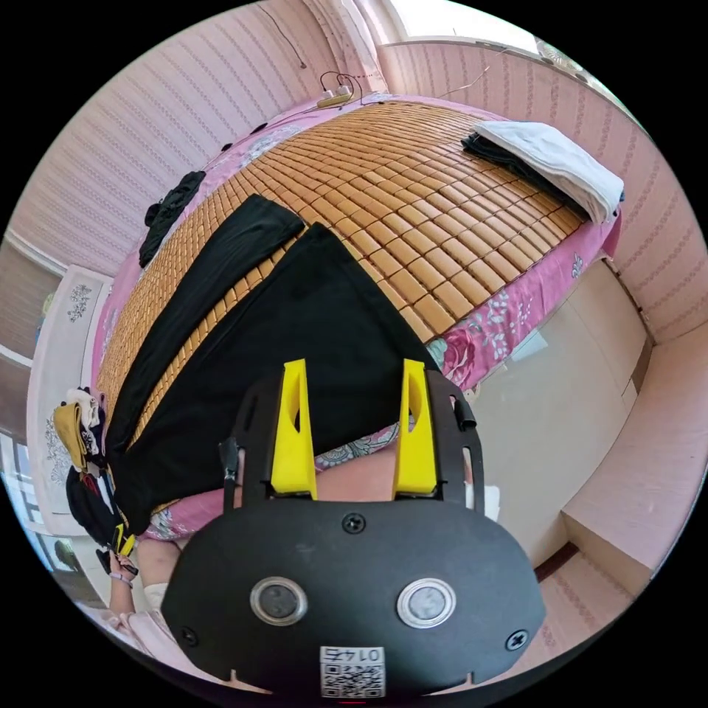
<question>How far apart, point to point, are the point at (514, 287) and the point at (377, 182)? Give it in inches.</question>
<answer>9.4 inches.</answer>
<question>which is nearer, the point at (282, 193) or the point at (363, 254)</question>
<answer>The point at (363, 254).</answer>
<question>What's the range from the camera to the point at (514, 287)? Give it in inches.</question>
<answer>6.3 inches.</answer>
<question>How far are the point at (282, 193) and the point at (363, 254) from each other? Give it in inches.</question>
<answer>10.2 inches.</answer>
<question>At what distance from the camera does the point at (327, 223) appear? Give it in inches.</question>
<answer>9.3 inches.</answer>
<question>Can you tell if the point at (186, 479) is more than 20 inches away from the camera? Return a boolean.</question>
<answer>False</answer>
